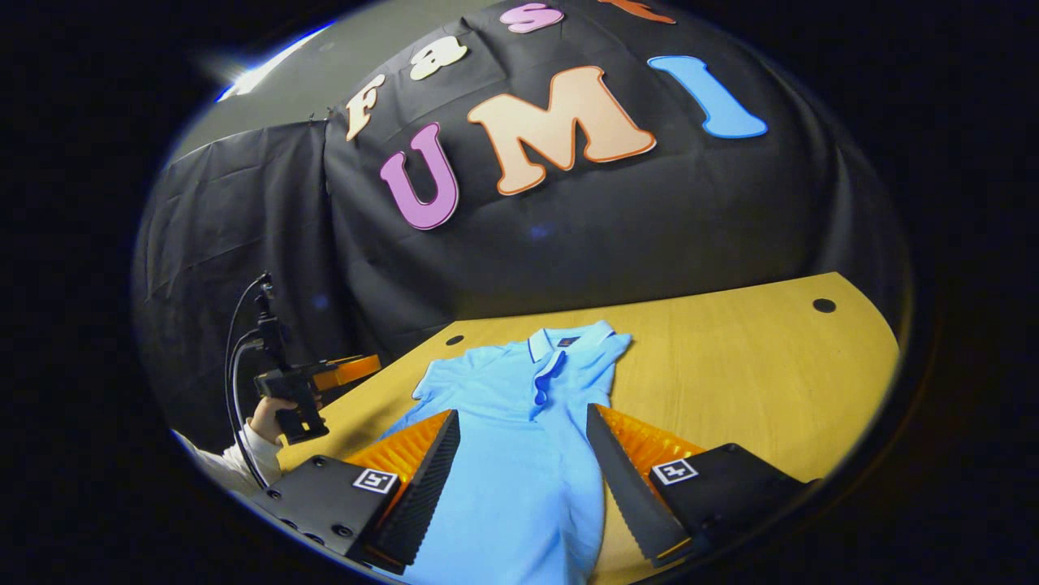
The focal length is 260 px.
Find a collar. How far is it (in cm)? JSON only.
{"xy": [589, 334], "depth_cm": 46.7}
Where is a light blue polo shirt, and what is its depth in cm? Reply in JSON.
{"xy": [517, 374], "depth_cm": 44.3}
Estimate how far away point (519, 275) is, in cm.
65.9
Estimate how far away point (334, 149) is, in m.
0.674
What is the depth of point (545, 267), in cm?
62.3
